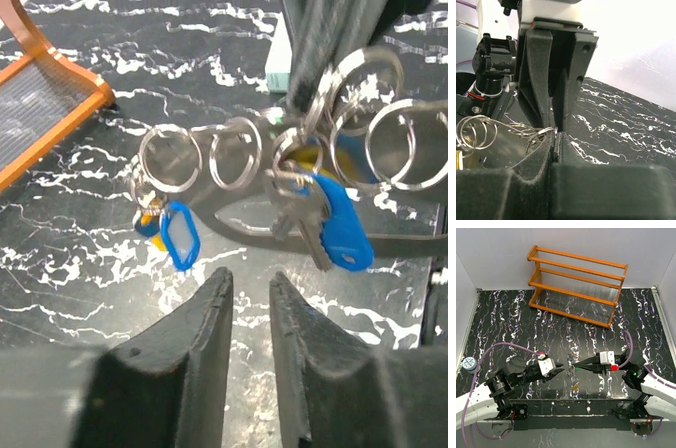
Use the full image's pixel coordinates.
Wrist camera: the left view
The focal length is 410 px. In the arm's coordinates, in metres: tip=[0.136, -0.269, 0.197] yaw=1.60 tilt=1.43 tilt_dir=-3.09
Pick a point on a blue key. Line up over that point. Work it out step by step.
Blue key: pixel (337, 231)
Going straight down, the gripper lands at: (289, 378)
Error right in the image: about 0.032 m
Error up in the image: about 0.001 m
Image right, in the arm's axes = (cos(yaw), sin(yaw)) = (cos(1.60), sin(1.60)) = (-0.029, 1.000)
Image up, in the arm's axes = (-sin(yaw), cos(yaw)) = (-1.000, -0.029)
Move = error right * image right + error up * image up = 0.032 * (-0.029, 1.000) + 0.001 * (-1.000, -0.029) = (-0.002, 0.032) m
Target = tip + move = (0.136, -0.269) + (-0.002, 0.032) = (0.134, -0.237) m
Distance to move = sqrt((-0.002)^2 + 0.032^2) = 0.032 m
Lined up already (within 0.02 m)? 0.032 >= 0.02, so no
